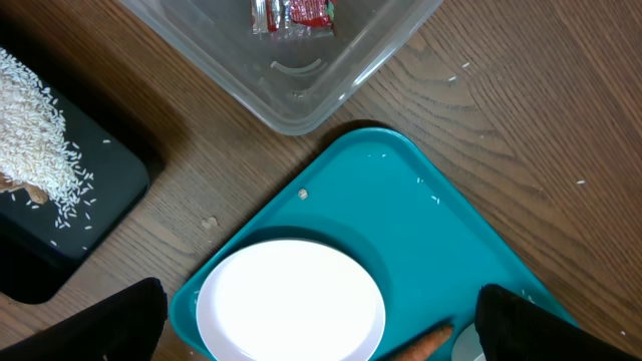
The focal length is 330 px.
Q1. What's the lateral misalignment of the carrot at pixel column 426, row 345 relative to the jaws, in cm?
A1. Right: 11.1 cm.

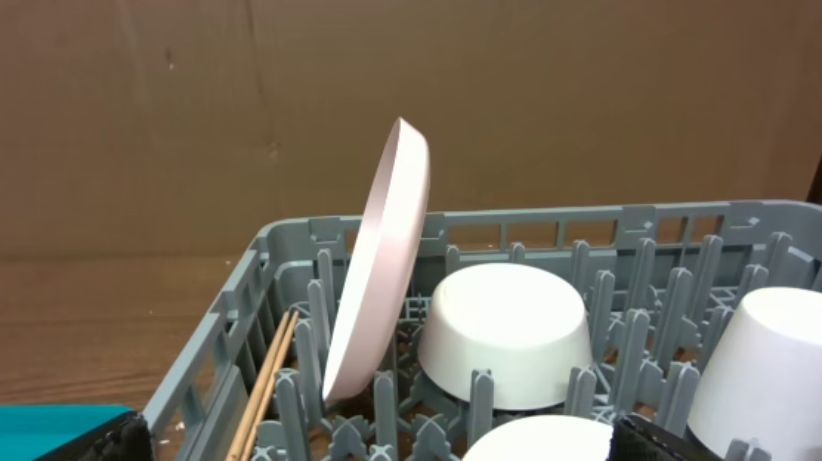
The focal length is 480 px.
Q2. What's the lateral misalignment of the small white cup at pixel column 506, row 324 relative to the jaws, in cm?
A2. Right: 7.5 cm.

